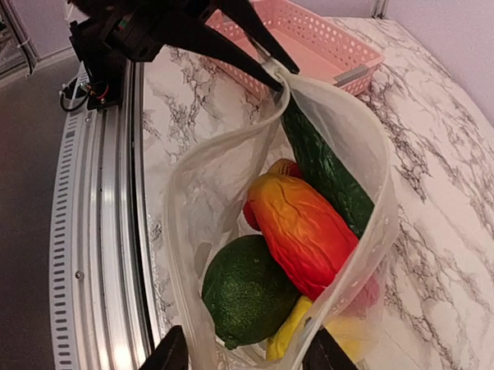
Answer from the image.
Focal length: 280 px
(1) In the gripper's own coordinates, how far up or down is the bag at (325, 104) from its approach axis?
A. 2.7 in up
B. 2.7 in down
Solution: A
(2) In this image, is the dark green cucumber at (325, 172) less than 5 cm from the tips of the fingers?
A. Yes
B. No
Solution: B
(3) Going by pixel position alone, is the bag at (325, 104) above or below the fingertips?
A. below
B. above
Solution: B
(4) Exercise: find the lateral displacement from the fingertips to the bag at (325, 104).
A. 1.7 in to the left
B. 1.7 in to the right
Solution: B
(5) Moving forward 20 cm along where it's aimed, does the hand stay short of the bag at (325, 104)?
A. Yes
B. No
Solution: B
